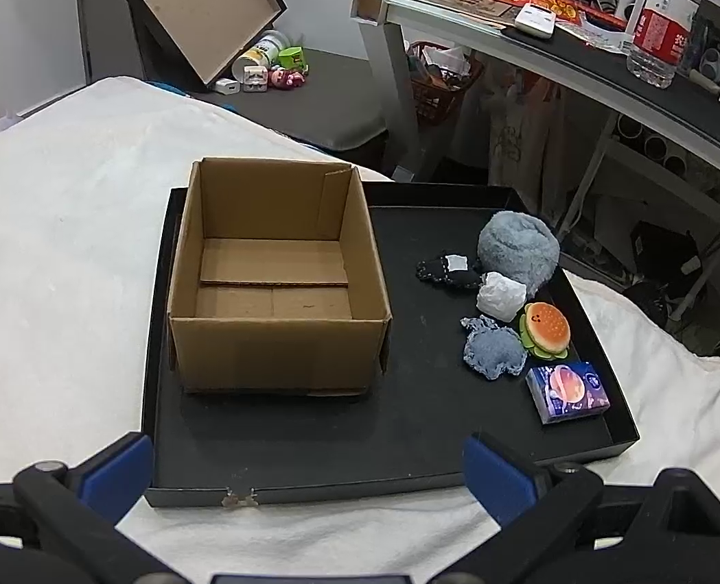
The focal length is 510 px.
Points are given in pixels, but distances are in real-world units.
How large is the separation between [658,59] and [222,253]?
529 millimetres

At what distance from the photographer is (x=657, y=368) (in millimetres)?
479

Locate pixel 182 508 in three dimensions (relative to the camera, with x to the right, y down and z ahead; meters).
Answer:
(-0.122, 0.152, 0.319)

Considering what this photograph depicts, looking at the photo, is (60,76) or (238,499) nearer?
(238,499)

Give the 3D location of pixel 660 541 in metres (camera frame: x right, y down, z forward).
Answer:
(0.048, 0.038, 0.063)

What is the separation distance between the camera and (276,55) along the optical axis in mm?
925

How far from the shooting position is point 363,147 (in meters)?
0.770

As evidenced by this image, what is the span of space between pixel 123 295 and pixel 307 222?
0.634 feet

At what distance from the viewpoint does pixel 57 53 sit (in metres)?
1.409

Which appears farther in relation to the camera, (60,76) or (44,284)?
(60,76)

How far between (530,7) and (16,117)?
4.969ft

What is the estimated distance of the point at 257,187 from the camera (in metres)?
0.469

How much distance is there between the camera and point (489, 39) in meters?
0.500

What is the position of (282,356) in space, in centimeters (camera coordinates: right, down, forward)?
(-5.3, 4.5, 34.9)

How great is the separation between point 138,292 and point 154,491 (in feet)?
0.711

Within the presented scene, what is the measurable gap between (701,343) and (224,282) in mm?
880

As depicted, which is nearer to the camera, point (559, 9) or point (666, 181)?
point (559, 9)

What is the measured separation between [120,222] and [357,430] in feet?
1.147

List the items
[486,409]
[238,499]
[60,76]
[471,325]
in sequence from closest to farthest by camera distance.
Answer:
1. [238,499]
2. [486,409]
3. [471,325]
4. [60,76]

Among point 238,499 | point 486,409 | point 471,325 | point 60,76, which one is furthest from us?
point 60,76

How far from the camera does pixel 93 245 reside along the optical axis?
48.9cm

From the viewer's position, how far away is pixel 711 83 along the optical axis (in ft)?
1.958

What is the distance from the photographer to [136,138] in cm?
64.7
